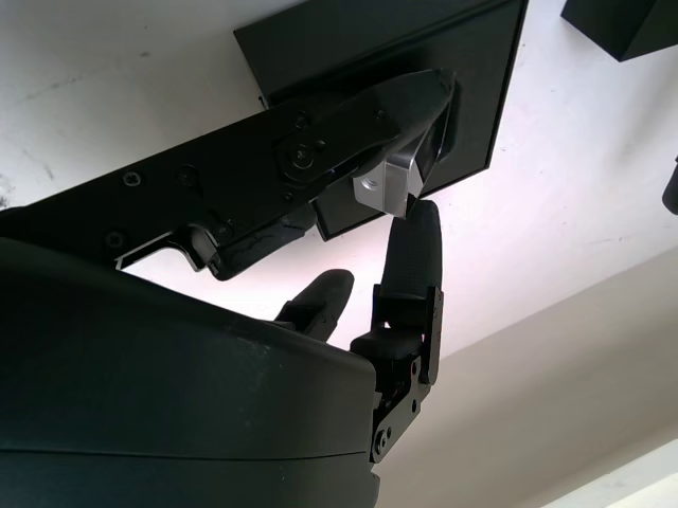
**If I'm looking through this camera, how far away is the box @ (x=360, y=41), in meters? Round it.**
0.13 m

**How far is the spot at pixel (x=550, y=138) from me, looking through this camera, in meters? Round it.**
0.27 m

**Need to know how much deeper the spot at pixel (x=578, y=325) is than the spot at pixel (x=63, y=75). [meters] Round it.**
0.63 m

**What is the distance between the camera and the spot at pixel (x=527, y=300), in meters? Round it.**
0.57 m

